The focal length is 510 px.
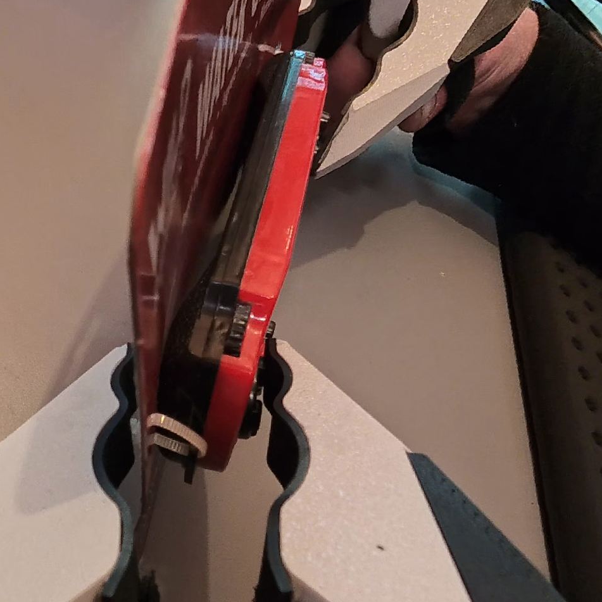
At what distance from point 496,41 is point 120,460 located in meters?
0.229

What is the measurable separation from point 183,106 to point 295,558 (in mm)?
71

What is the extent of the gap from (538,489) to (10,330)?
276 mm

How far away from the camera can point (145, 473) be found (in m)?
0.103

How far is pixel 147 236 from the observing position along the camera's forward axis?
2.87 inches

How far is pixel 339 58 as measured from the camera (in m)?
0.280

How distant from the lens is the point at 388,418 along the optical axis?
0.252 m

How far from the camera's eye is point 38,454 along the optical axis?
8.1cm

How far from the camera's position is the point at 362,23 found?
0.278 meters

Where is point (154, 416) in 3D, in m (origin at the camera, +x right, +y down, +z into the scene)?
(-0.031, 0.024, 0.100)

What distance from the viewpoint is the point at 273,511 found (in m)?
0.077

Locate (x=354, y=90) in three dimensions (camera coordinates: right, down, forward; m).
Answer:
(0.020, -0.097, 0.283)

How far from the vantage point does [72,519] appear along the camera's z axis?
0.069 m

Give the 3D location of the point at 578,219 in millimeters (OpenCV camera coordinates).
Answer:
(172, -44, 391)

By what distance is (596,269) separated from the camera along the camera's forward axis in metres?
0.415

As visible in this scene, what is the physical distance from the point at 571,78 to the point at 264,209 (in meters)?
0.285
